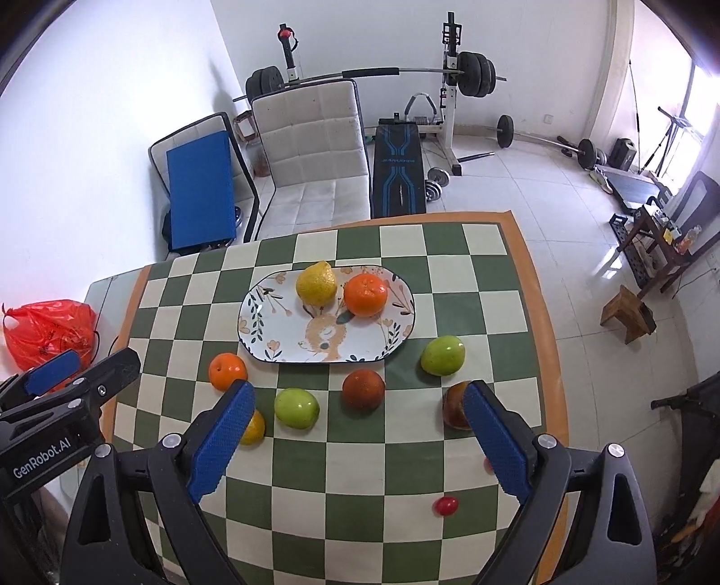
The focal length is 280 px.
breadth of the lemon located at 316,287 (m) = 0.059
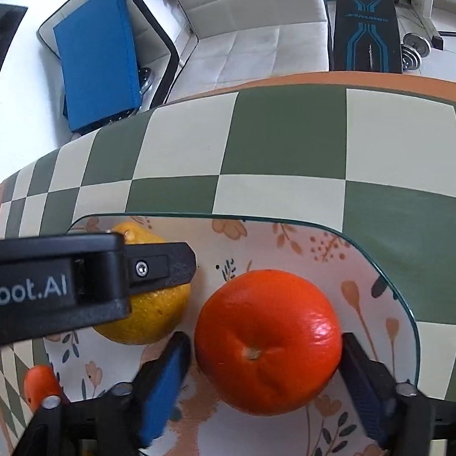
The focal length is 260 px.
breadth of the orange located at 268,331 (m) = 0.053
